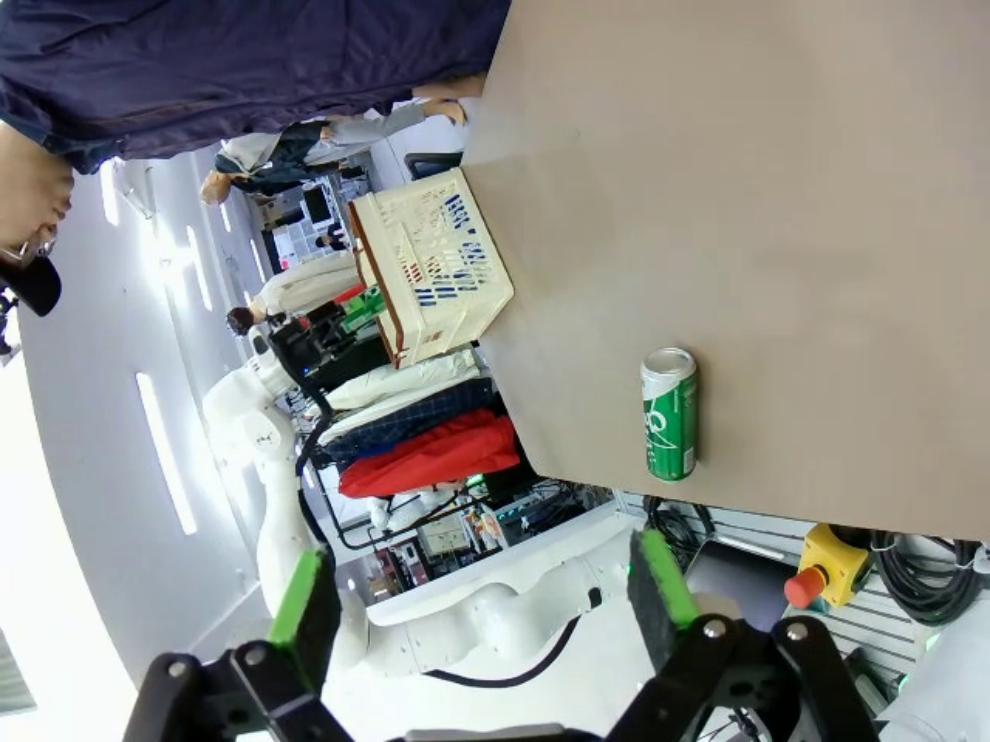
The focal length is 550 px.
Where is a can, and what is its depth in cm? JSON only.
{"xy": [669, 371], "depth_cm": 48.9}
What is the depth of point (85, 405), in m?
2.318
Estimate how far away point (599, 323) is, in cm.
66.1
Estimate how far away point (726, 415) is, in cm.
47.9
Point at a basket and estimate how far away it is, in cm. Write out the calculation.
Pixel: (427, 251)
Edge pixels: (372, 285), (493, 242)
Size in pixels = sqrt((493 - 372)^2 + (285 - 242)^2) = 128 px
Actual size ≈ 21.4 cm
Distance = focal length * actual size / size in pixels = 550 * 21.4 / 128 = 92.0 cm
